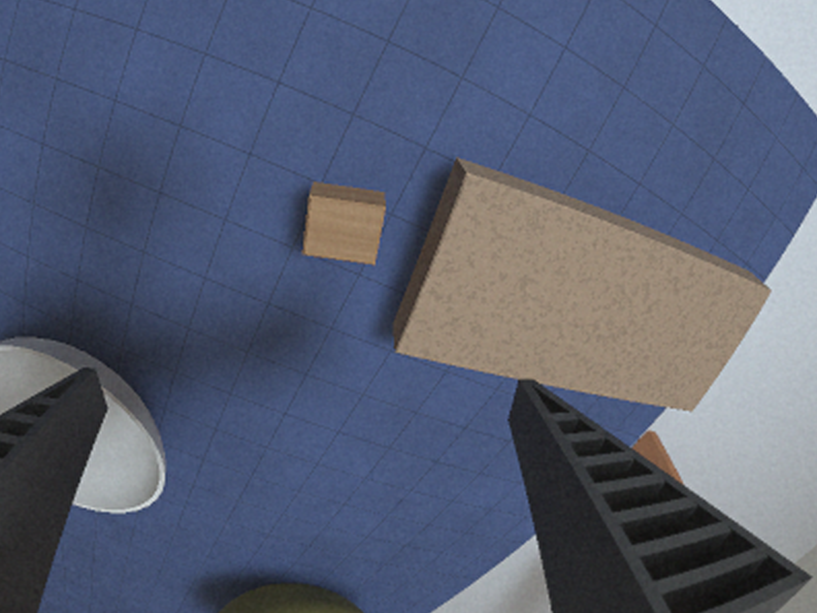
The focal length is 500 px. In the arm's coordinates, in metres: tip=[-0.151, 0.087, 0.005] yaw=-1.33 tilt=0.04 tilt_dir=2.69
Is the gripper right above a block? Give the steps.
Block: at (343, 223)
Going straight down, the gripper lands at: (327, 232)
Gap right in the image ≈ 0.006 m
Gap up in the image ≈ 0.005 m
Image right, in the arm's axes = (cos(yaw), sin(yaw)) = (cos(-1.33), sin(-1.33)) = (0.238, -0.971)
Image up, in the arm's axes = (-sin(yaw), cos(yaw)) = (0.971, 0.238)
Move = gap right × image right + gap up × image up = 0.006 × (0.238, -0.971) + 0.005 × (0.971, 0.238) = (0.006, -0.005) m
Target = tip + move = (-0.151, 0.087) + (0.006, -0.005) = (-0.145, 0.082) m
Distance to move = √(0.006² + (-0.005)²) = 0.008 m
Lined up (within 0.02 m)? 0.008 < 0.02, so yes
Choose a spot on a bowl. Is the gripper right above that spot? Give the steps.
Bowl: at (118, 442)
Going straight down, the gripper lands at: (327, 232)
Gap right in the image ≈ -0.140 m
Gap up in the image ≈ -0.157 m
Image right, in the arm's axes = (cos(yaw), sin(yaw)) = (cos(-1.33), sin(-1.33)) = (0.238, -0.971)
Image up, in the arm's axes = (-sin(yaw), cos(yaw)) = (0.971, 0.238)
Move = gap right × image right + gap up × image up = -0.140 × (0.238, -0.971) + (-0.157) × (0.971, 0.238) = (-0.186, 0.099) m
Target = tip + move = (-0.151, 0.087) + (-0.186, 0.099) = (-0.337, 0.186) m
Distance to move = √((-0.186)² + 0.099²) = 0.211 m
Lined up (within 0.02 m)? 0.211 ≥ 0.02, so no
